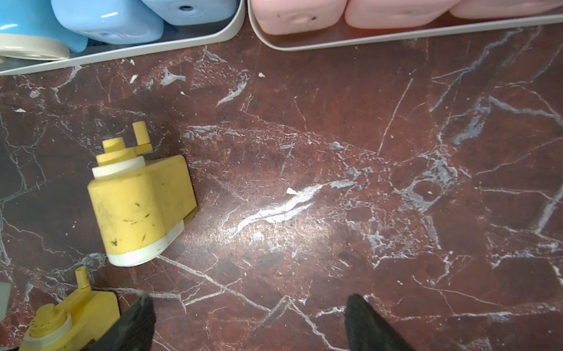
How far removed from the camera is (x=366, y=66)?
208 millimetres

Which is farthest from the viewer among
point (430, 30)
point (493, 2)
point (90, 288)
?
point (90, 288)

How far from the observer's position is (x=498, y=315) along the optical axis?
0.250 metres

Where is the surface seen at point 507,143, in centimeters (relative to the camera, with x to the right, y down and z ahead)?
(17.1, -2.4, 21.7)

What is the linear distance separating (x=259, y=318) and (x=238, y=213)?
0.366 ft

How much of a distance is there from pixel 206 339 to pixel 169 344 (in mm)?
49

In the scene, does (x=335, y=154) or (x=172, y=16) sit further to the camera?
(x=335, y=154)

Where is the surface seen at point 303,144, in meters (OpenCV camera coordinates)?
(0.017, -0.026, 0.225)

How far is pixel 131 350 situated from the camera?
0.074m

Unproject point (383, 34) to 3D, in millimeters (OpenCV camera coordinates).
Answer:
(64, -86, 169)

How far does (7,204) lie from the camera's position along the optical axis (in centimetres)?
25.9

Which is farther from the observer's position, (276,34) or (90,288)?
(90,288)

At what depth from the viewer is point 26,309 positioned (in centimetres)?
29.2

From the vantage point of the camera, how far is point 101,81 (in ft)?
0.724

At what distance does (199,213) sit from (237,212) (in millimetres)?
40

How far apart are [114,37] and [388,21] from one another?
17.9 cm

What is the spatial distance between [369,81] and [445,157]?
85mm

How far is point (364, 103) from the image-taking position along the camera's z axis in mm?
215

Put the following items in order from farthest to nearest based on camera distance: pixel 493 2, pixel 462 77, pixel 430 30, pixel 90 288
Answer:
1. pixel 90 288
2. pixel 462 77
3. pixel 430 30
4. pixel 493 2

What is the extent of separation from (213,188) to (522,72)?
0.258 m

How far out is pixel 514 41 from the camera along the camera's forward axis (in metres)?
0.200

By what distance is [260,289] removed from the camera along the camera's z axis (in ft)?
0.855

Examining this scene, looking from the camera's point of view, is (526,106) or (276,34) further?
(526,106)
